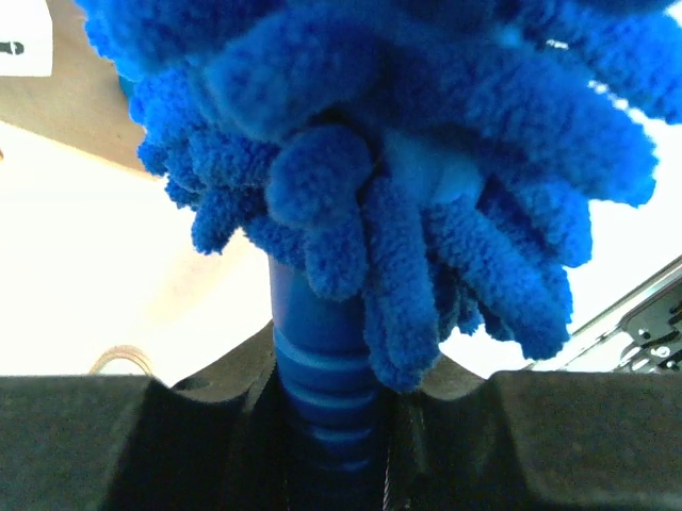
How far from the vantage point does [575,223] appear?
6.1 cm

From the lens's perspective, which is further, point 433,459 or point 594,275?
point 594,275

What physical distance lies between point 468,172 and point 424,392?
36mm

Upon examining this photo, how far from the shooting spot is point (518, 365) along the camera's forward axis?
393mm

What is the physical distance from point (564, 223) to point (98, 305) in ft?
1.749

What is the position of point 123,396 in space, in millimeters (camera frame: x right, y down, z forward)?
(-18, 11, 33)

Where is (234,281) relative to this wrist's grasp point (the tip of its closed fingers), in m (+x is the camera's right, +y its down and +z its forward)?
(-0.113, 0.011, 0.303)

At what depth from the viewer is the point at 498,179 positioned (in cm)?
6.2

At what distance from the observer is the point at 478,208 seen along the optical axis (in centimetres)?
6.5

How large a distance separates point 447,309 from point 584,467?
0.040m

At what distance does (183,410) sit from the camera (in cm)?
4.2

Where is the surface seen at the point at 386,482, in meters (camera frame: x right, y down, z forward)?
(0.011, 0.056, 0.102)

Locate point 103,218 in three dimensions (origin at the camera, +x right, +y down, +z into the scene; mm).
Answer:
(-279, -43, 488)

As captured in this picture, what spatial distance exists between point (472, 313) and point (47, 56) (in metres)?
0.229

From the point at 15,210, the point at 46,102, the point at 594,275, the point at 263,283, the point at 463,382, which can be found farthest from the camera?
the point at 15,210

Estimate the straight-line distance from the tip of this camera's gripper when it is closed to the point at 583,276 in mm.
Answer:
324

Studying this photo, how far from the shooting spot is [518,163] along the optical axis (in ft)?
0.191

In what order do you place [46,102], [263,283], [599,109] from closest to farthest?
[599,109] < [46,102] < [263,283]

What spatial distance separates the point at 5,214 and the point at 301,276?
609 mm

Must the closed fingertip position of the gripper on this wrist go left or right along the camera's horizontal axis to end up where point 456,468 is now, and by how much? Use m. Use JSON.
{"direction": "right", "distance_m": 0.017}

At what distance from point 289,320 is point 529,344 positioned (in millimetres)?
41

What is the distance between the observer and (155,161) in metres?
0.072

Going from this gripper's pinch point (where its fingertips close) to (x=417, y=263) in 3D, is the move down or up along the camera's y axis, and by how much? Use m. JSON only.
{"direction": "up", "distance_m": 0.017}

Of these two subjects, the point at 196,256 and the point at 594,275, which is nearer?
the point at 594,275

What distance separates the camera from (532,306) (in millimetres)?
62

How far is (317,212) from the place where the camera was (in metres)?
0.054

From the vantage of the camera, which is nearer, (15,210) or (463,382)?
(463,382)
